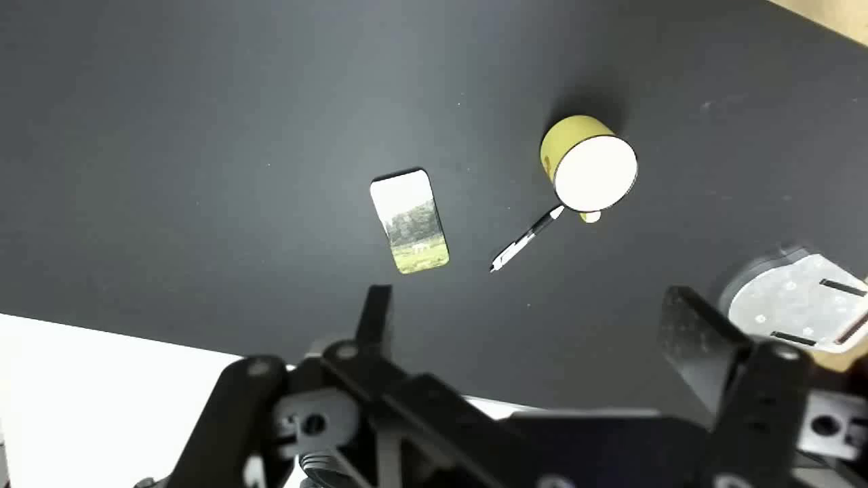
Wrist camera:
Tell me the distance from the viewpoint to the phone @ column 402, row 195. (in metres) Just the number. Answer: 0.643
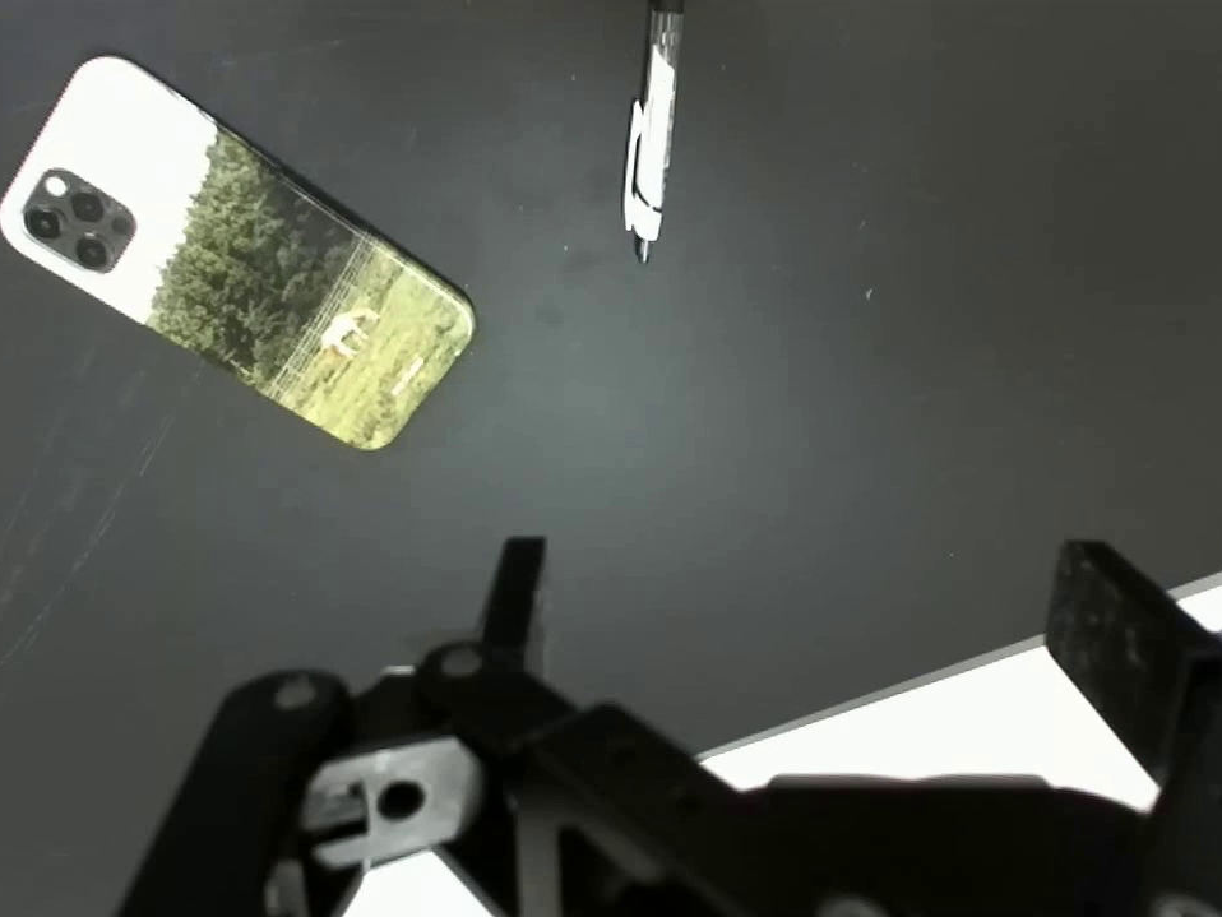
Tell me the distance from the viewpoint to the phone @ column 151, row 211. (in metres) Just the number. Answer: 0.315
